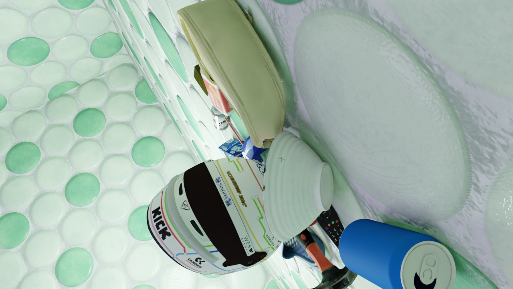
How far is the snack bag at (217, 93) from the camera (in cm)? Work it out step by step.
Opposite edges: (200, 70), (230, 114)
Real span ~ 12.8 cm
Span in the image = sqrt((230 - 200)**2 + (114 - 70)**2) = 53 px
Focal length ~ 370 px
Depth = focal length * real span / span in the image = 370 * 12.8 / 53 = 89.4 cm
